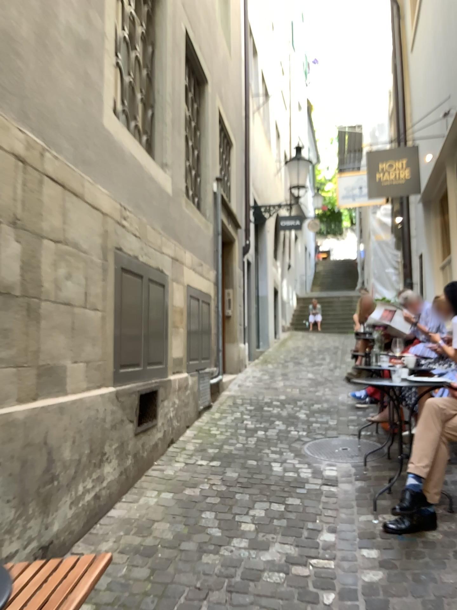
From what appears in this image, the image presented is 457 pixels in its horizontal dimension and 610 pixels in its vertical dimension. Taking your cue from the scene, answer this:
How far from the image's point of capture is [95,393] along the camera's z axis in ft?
9.57

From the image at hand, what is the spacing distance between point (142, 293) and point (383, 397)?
217cm

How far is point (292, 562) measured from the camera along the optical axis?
248cm

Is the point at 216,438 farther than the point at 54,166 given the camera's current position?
Yes

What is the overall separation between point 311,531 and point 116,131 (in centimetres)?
276

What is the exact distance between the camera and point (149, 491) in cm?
334

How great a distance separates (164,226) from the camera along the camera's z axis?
442 centimetres

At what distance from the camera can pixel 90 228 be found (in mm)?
2963

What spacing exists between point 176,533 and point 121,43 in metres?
3.45

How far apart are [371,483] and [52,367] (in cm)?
222

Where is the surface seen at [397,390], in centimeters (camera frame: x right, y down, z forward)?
(129, 67, 397)

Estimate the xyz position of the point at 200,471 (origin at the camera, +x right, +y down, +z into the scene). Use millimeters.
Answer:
(-213, 1216, 3732)

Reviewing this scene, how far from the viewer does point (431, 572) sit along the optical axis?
2.35 metres

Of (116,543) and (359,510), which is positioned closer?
(116,543)

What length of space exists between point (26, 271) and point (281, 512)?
198 centimetres

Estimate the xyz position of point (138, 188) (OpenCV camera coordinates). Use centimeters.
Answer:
(-67, -85, 381)

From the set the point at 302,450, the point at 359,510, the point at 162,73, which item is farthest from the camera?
the point at 162,73

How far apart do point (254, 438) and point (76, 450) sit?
7.37 feet

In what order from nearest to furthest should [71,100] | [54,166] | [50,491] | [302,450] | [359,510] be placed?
1. [50,491]
2. [54,166]
3. [71,100]
4. [359,510]
5. [302,450]

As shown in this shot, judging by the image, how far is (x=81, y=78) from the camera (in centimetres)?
288

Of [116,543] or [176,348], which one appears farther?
[176,348]

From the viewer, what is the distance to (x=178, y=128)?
4.69 meters

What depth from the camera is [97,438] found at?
115 inches
